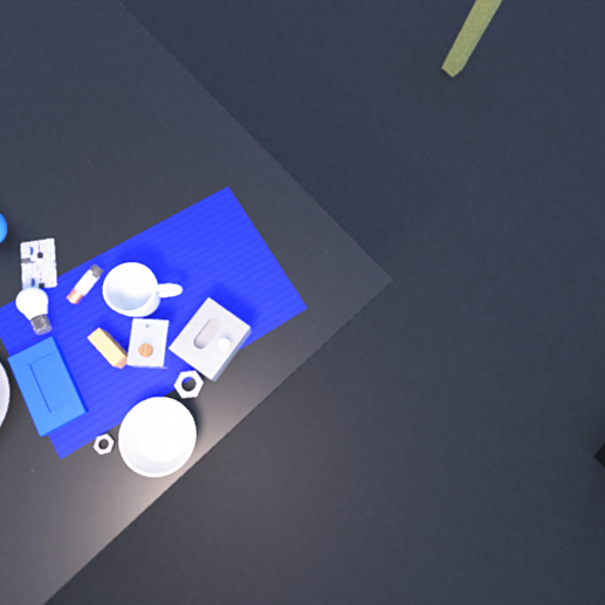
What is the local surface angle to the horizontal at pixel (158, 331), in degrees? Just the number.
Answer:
0
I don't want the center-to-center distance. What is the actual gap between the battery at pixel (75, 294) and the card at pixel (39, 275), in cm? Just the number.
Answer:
3.4
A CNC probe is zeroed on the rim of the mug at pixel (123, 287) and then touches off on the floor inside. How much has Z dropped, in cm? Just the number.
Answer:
5.8
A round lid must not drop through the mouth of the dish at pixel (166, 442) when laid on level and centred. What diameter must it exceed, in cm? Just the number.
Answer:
10.5
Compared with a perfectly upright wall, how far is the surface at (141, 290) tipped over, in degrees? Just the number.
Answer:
90
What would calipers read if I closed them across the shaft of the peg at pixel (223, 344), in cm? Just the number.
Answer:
1.8
